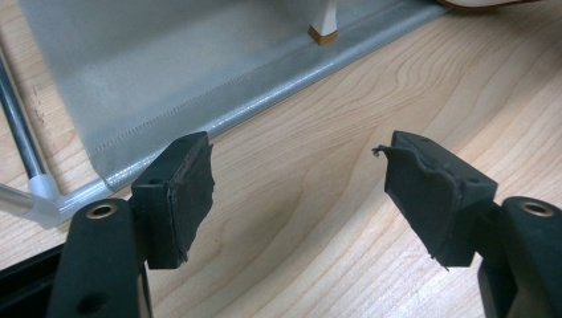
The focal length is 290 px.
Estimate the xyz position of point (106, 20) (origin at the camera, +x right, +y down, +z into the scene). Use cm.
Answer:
(-12.3, -9.8, 20.1)

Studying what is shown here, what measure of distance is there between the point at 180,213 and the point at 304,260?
9.1 cm

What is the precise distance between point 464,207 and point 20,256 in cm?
19.7

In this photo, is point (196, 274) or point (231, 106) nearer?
point (196, 274)

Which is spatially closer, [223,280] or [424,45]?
[223,280]

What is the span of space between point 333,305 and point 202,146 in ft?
0.343

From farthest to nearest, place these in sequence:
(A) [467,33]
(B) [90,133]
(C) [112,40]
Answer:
(A) [467,33] → (C) [112,40] → (B) [90,133]

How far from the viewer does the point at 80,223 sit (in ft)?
0.217

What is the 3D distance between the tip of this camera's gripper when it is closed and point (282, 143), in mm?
68

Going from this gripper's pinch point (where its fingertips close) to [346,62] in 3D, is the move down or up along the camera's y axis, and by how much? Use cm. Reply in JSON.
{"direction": "up", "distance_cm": 6.2}

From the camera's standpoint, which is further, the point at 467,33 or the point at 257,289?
the point at 467,33

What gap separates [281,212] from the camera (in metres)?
0.160

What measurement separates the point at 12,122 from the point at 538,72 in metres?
0.343

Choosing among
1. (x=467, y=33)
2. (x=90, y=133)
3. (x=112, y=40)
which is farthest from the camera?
(x=467, y=33)

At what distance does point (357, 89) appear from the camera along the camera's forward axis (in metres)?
0.193

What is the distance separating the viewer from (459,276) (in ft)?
0.497

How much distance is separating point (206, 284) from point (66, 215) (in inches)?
3.14

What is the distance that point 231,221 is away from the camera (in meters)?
0.156

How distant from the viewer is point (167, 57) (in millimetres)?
192

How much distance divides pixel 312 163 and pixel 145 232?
111 mm

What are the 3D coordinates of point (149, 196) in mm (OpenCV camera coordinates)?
(-34, 10, 73)

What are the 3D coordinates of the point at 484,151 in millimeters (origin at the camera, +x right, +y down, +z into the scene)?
(128, -5, 180)

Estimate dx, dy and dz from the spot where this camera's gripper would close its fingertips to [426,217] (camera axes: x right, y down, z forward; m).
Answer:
(0.039, 0.022, -0.021)

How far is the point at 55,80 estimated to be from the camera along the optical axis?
18.2 centimetres

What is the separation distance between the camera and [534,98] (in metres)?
0.197

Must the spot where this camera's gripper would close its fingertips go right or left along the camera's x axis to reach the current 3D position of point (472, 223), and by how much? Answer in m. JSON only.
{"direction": "right", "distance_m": 0.046}

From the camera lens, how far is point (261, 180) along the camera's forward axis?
0.166 m
